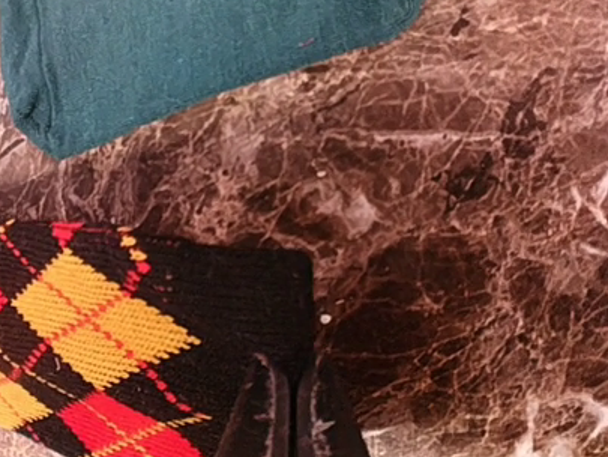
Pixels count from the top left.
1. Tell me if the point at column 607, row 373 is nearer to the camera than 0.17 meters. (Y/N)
Y
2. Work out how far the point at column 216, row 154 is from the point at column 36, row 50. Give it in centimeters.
7.1
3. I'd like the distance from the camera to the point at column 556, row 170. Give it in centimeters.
11.0
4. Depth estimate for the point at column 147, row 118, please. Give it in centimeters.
13.5
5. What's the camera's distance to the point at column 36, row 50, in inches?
5.5
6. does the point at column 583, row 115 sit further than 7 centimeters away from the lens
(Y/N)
Y
